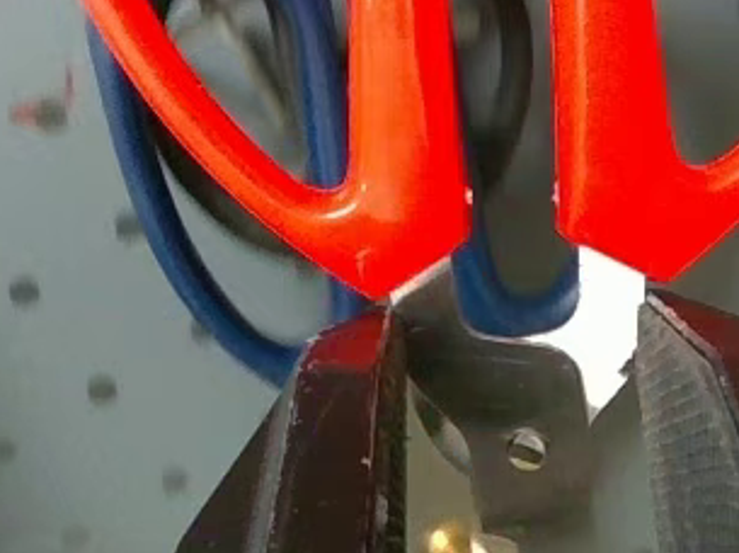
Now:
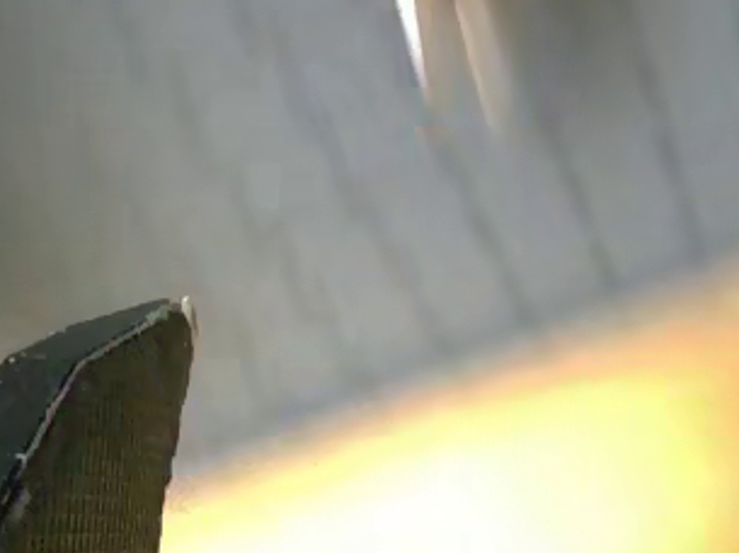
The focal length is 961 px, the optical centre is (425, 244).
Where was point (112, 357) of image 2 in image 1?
on the gripper
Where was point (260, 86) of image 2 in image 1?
out of view
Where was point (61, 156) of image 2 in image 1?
out of view
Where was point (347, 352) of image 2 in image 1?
out of view
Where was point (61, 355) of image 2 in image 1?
on the gripper
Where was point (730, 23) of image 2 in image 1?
out of view
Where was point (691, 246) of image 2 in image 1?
out of view
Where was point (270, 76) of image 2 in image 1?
out of view
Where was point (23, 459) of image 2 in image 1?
on the gripper
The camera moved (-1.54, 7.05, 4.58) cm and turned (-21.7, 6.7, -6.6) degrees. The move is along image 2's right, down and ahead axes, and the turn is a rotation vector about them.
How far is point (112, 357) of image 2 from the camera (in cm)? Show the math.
Same point in image 1: it moves with the camera, so can't triangulate
Estimated depth ≈ 8.2 cm
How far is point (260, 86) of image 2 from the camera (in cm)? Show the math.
Same point in image 1: out of view, so can't triangulate
Estimated depth ≈ 22.0 cm
